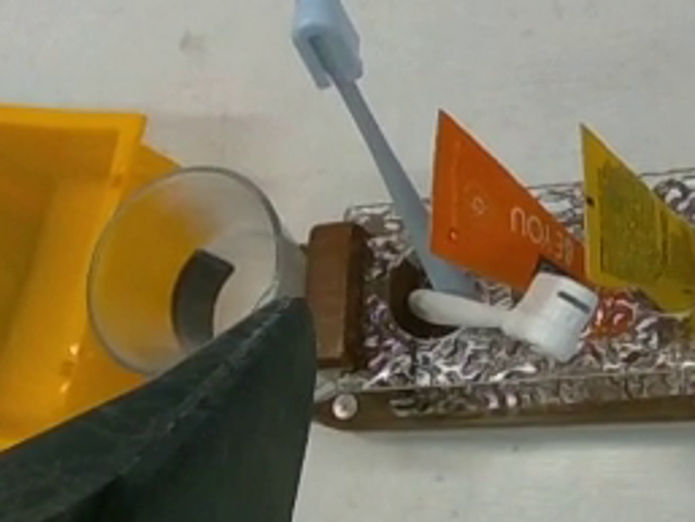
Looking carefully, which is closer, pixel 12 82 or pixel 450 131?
pixel 450 131

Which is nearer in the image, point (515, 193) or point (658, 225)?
point (658, 225)

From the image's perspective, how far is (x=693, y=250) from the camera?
343mm

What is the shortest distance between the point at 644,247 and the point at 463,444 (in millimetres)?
197

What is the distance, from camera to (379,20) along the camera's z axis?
1.889 ft

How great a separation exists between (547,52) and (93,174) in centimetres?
25.7

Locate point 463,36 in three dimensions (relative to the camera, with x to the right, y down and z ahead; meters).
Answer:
(0.061, -0.117, 0.550)

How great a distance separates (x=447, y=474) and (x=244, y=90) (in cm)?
24.4

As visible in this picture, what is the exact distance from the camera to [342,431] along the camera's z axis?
51.0 cm

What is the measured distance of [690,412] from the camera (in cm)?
42.1

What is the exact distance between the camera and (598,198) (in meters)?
0.300

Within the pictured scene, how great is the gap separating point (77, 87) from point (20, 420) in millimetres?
195

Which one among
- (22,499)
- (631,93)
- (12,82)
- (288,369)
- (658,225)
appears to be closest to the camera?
(22,499)

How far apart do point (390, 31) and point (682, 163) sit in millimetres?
180

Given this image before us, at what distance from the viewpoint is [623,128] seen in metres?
0.496

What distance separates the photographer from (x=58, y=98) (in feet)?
2.170

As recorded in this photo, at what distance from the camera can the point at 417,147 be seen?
1.784ft

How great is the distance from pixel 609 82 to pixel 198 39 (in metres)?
0.247

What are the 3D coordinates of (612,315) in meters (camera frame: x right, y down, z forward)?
(0.096, 0.020, 0.378)

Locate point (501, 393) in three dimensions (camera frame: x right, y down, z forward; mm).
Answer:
(62, 53, 427)

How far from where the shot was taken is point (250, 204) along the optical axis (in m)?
0.425

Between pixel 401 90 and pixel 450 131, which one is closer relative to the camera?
pixel 450 131

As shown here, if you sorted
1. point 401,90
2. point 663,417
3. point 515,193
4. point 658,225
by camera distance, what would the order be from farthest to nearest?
point 401,90
point 663,417
point 515,193
point 658,225
